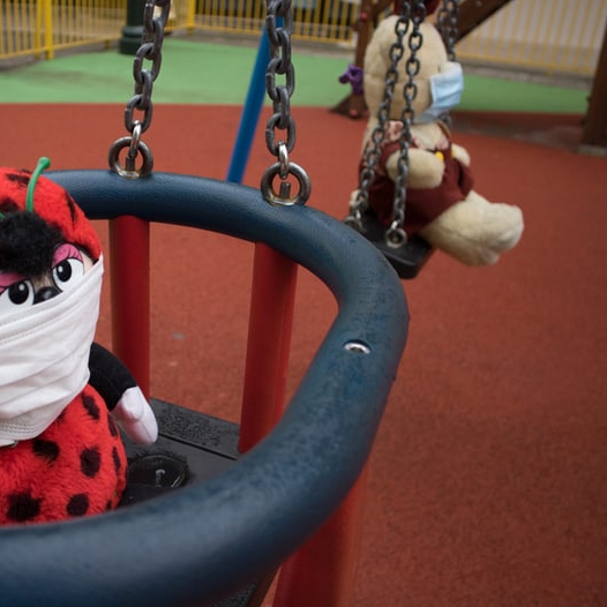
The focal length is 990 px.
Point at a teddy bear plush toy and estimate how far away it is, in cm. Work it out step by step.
Pixel: (432, 154)
Edge pixels: (386, 20), (469, 264)
Apparent size = sqrt((469 - 386)**2 + (264 - 20)**2) = 258 px
True size ~ 40.6 cm
Depth = focal length * true size / apparent size = 990 * 40.6 / 258 = 155.8 cm
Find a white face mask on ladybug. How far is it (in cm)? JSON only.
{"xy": [7, 372], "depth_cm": 79.0}
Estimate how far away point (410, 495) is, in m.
1.530
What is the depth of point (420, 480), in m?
1.571
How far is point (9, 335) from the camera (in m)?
0.788
